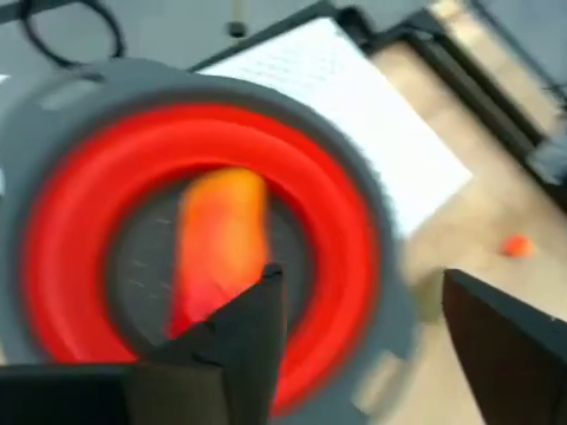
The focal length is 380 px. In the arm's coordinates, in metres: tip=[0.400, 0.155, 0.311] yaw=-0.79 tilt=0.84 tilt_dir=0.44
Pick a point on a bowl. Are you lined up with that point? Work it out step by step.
Bowl: at (89, 236)
Going straight down, the gripper lands at: (230, 360)
Gap right in the picture: about -0.104 m
Gap up in the picture: about 0.050 m
Picture right, in the arm's axes = (cos(yaw), sin(yaw)) = (cos(-0.79), sin(-0.79)) = (0.704, -0.710)
Picture up, in the arm's axes = (-sin(yaw), cos(yaw)) = (0.710, 0.704)
Move = gap right * picture right + gap up * picture up = -0.104 * (0.704, -0.710) + 0.050 * (0.710, 0.704) = (-0.038, 0.109) m
Target = tip + move = (0.400, 0.155) + (-0.038, 0.109) = (0.362, 0.264) m
Distance to move = sqrt((-0.038)^2 + 0.109^2) = 0.115 m
Lined up (within 0.02 m)? 0.115 >= 0.02, so no
